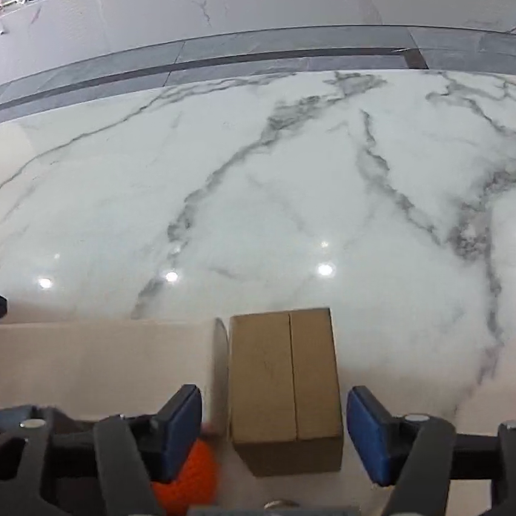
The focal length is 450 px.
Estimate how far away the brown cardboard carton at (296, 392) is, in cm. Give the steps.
Real size: about 4.2 cm
Edge pixels: (229, 397), (338, 389)
Size in pixels = sqrt((338 - 229)^2 + (397 - 389)^2) = 109 px
Depth = focal length * real size / size in pixels = 450 * 4.2 / 109 = 17.3 cm
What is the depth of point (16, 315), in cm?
27.8
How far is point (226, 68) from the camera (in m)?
1.257
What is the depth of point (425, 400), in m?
0.217
